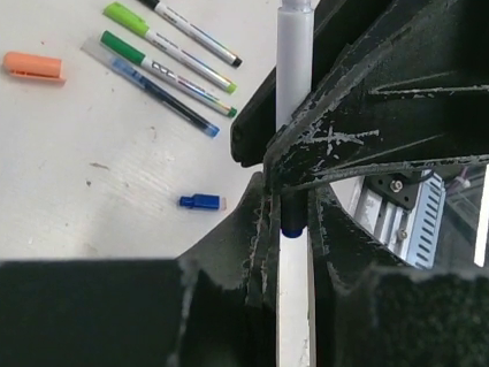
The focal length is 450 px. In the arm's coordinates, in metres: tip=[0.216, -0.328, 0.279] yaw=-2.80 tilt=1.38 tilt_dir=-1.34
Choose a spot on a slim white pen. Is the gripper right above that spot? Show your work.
Slim white pen: pixel (293, 60)
Going straight down, the gripper lands at: (296, 182)
Gap right in the picture ~ -0.024 m
Gap up in the picture ~ 0.016 m
Picture right, in the arm's axes = (cos(yaw), sin(yaw)) = (cos(-2.80), sin(-2.80)) = (-0.942, -0.335)
Picture up, in the arm's axes = (-sin(yaw), cos(yaw)) = (0.335, -0.942)
Move = gap right * picture right + gap up * picture up = -0.024 * (-0.942, -0.335) + 0.016 * (0.335, -0.942) = (0.028, -0.007) m
New position = tip + move = (0.216, -0.328) + (0.028, -0.007) = (0.244, -0.335) m
Length of the move = sqrt(0.028**2 + (-0.007)**2) = 0.029 m
Lined up (within 0.02 m)? 0.029 >= 0.02, so no
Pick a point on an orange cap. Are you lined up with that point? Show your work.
Orange cap: pixel (28, 66)
Going straight down, the gripper lands at: (296, 182)
Gap right in the picture ~ -0.113 m
Gap up in the picture ~ 0.148 m
Picture right, in the arm's axes = (cos(yaw), sin(yaw)) = (cos(-2.80), sin(-2.80)) = (-0.942, -0.335)
Picture up, in the arm's axes = (-sin(yaw), cos(yaw)) = (0.335, -0.942)
Move = gap right * picture right + gap up * picture up = -0.113 * (-0.942, -0.335) + 0.148 * (0.335, -0.942) = (0.156, -0.102) m
New position = tip + move = (0.216, -0.328) + (0.156, -0.102) = (0.372, -0.430) m
Length of the move = sqrt(0.156**2 + (-0.102)**2) = 0.186 m
Lined up (within 0.02 m)? 0.186 >= 0.02, so no
